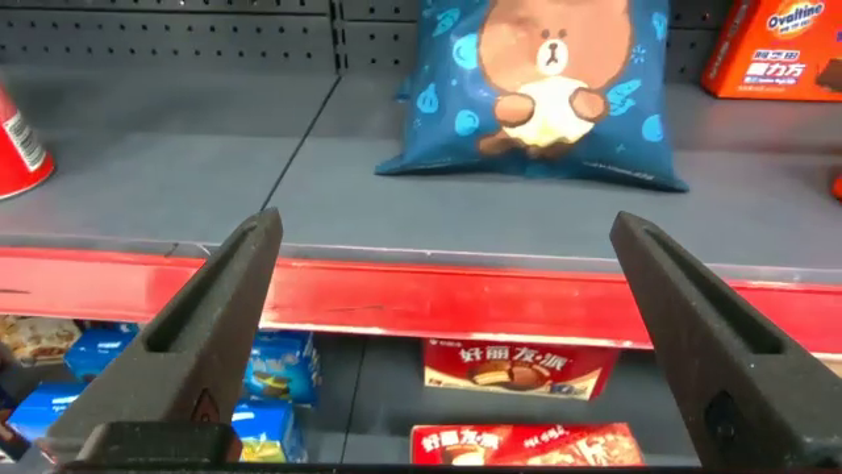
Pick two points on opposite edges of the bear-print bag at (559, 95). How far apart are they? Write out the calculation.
True span ≈ 16.3 cm
Opposite edges: (407, 95), (662, 95)
Span in pixels = 662 - 407 = 255 px
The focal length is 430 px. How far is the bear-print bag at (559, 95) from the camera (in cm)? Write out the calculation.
Depth = focal length × true span / span in pixels = 430 × 16.3 / 255 = 27.5 cm
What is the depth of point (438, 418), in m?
0.620
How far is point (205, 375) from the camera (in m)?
0.078
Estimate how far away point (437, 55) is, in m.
0.280
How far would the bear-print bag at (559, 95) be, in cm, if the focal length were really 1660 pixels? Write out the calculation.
Depth = focal length × true span / span in pixels = 1660 × 16.3 / 255 = 106.1 cm
